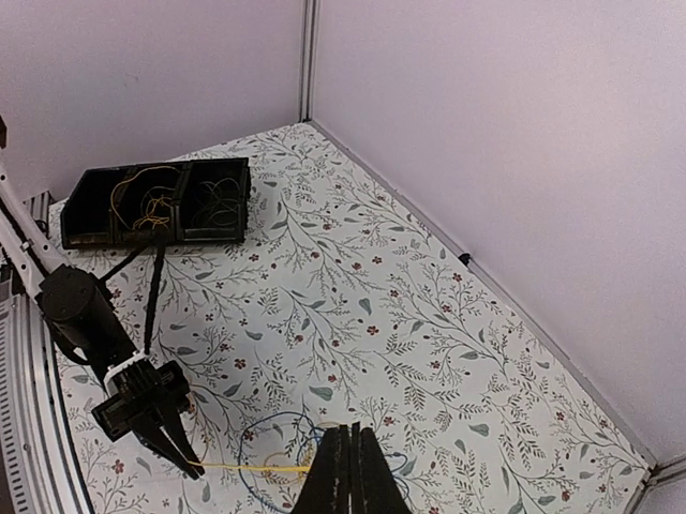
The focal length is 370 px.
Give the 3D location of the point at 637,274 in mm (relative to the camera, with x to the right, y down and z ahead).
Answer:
(406, 28, 394)

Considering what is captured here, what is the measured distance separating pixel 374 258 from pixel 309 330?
0.603ft

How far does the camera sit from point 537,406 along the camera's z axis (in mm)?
467

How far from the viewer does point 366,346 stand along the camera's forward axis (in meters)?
0.520

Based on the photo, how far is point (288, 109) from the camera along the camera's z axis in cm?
97.1

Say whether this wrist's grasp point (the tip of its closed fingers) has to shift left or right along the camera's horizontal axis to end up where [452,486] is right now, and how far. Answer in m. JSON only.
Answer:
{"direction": "right", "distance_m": 0.137}

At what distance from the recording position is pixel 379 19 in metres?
0.624

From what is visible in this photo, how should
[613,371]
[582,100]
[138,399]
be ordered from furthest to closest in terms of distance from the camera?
[613,371] > [582,100] > [138,399]

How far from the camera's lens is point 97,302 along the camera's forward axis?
0.276 metres

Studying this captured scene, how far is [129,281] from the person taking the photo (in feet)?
1.801

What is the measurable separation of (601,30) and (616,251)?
0.297 meters

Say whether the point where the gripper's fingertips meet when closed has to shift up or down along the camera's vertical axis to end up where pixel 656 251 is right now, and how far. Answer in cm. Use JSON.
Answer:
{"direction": "up", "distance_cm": 5.7}

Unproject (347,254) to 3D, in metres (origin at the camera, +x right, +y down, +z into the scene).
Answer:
(0.006, 0.000, 0.640)

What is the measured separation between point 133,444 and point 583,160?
2.332ft

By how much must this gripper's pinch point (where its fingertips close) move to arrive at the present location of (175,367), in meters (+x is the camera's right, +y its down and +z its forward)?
(-0.167, 0.059, 0.228)

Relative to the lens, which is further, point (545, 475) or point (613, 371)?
point (613, 371)

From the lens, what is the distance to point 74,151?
0.675 m

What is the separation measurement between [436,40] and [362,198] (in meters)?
0.349

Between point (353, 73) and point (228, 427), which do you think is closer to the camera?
point (228, 427)

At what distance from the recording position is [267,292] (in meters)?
0.566

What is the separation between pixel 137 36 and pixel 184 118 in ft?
0.808

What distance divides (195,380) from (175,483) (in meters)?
0.146

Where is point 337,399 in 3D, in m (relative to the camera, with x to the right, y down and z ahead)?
(-0.010, 0.194, 0.461)

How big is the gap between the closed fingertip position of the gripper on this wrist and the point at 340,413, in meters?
0.387

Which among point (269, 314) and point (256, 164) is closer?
point (269, 314)

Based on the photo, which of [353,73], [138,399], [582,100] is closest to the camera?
[138,399]

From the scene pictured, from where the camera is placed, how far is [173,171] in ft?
2.159
